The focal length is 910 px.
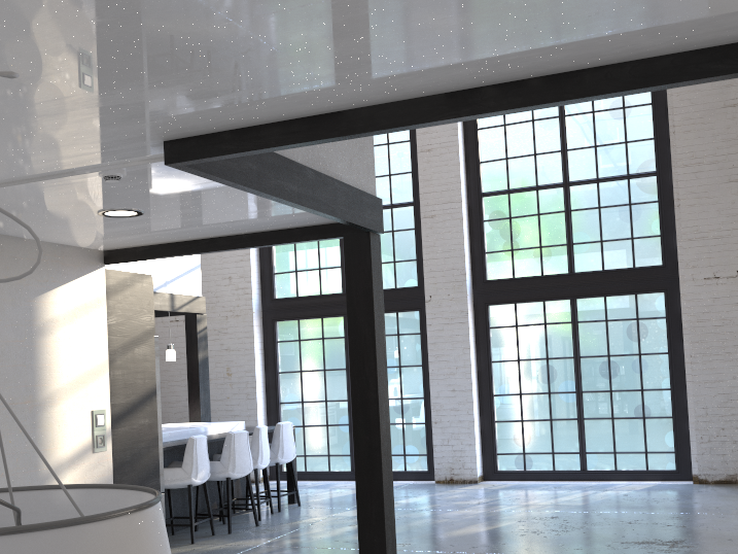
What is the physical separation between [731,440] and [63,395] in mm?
7677

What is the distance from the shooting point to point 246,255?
12564mm

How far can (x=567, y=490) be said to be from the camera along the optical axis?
10.2 m

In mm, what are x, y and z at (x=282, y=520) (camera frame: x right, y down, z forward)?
(-863, 2429, 8965)

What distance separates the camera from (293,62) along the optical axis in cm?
248

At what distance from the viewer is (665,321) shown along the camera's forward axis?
1080 centimetres

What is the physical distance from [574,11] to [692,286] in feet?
28.9

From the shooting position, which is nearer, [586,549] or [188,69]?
[188,69]

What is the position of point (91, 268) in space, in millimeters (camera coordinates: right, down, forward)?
(-1708, -53, 5572)

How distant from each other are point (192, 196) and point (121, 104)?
1.43 meters

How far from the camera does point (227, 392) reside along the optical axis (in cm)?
1251

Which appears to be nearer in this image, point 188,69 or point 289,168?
point 188,69

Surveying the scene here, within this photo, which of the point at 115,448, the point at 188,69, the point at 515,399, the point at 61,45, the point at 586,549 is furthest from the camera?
the point at 515,399

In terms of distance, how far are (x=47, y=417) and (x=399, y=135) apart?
793 cm

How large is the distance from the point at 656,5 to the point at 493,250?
9.43 m

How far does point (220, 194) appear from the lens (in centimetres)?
416

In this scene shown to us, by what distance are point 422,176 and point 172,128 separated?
28.9 feet

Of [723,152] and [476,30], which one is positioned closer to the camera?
[476,30]

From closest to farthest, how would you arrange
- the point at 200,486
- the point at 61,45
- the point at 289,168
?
the point at 61,45 < the point at 289,168 < the point at 200,486

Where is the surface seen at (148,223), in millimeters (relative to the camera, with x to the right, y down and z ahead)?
(-1168, -280, 4830)

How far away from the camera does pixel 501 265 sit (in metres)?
11.6

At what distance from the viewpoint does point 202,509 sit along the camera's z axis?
9030mm

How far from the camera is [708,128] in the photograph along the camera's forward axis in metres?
10.5
